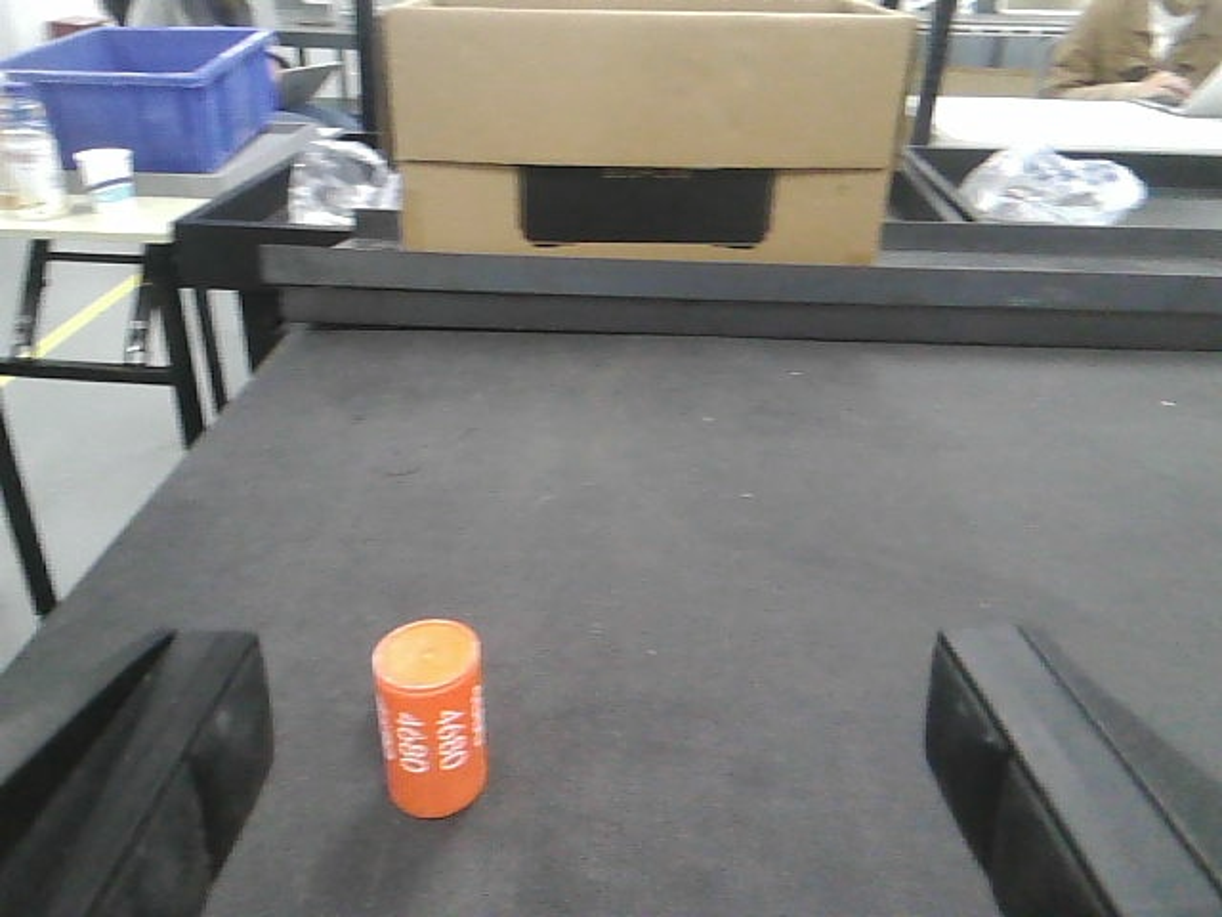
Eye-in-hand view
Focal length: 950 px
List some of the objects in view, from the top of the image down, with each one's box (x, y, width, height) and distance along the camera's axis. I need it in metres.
1. cardboard box: [382, 0, 533, 264], 0.868 m
2. blue plastic bin: [0, 27, 275, 145], 1.445 m
3. clear plastic bag: [288, 139, 113, 88], 1.435 m
4. clear plastic bag: [960, 147, 186, 78], 1.637 m
5. white paper cup: [74, 147, 62, 67], 1.411 m

